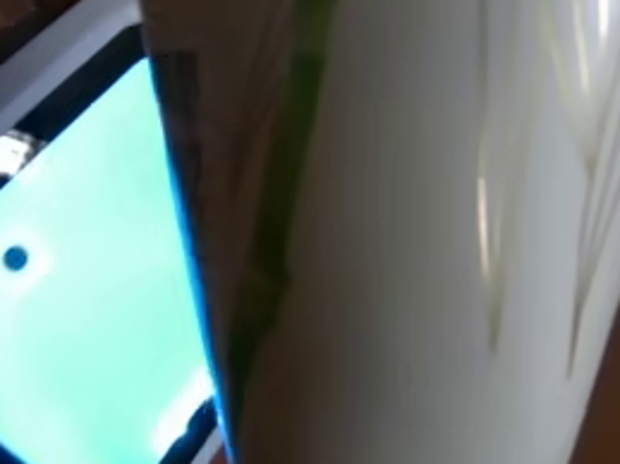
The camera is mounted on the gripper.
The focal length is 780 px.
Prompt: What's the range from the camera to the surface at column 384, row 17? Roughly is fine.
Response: 58 mm or so.

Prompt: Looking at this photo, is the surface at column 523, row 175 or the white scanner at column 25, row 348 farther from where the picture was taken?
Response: The white scanner at column 25, row 348 is farther.

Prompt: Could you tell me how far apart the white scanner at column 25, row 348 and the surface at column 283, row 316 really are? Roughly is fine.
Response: It's about 87 mm.

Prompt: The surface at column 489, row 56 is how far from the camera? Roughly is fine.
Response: 58 mm, roughly.

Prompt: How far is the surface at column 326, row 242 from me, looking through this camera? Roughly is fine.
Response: 61 mm or so.

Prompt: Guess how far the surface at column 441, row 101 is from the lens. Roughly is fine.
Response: Its depth is about 58 mm.

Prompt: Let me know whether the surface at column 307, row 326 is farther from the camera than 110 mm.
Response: No.

